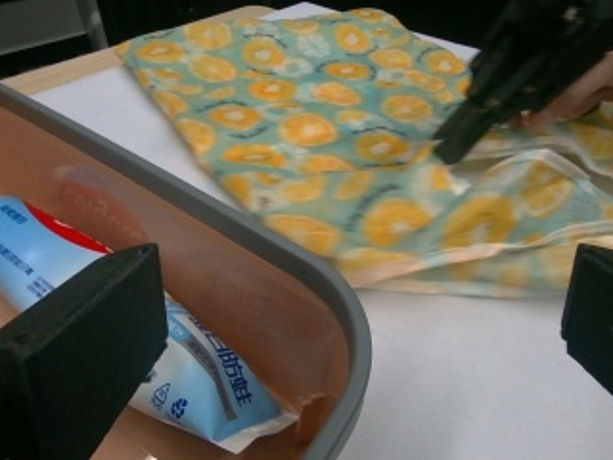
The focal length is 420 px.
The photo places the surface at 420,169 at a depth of three hundred fourteen millimetres.
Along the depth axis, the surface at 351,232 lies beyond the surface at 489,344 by forty-nine millimetres.
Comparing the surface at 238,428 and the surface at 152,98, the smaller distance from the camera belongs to the surface at 238,428.
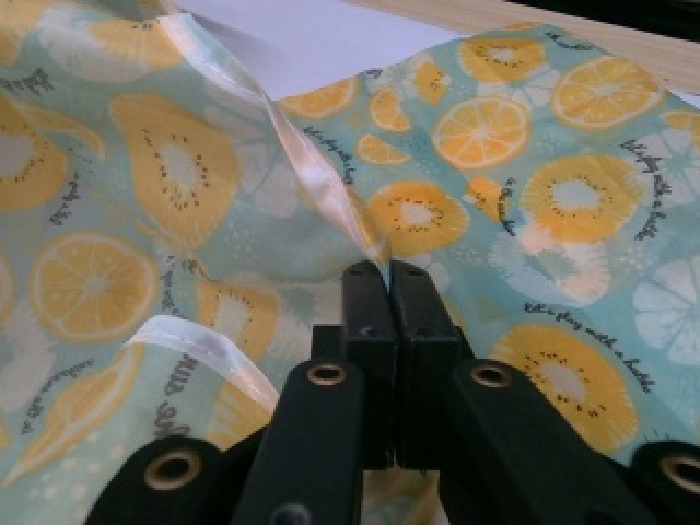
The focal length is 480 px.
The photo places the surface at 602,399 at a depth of one hundred fifty-nine millimetres.
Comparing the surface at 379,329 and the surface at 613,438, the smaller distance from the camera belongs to the surface at 379,329.
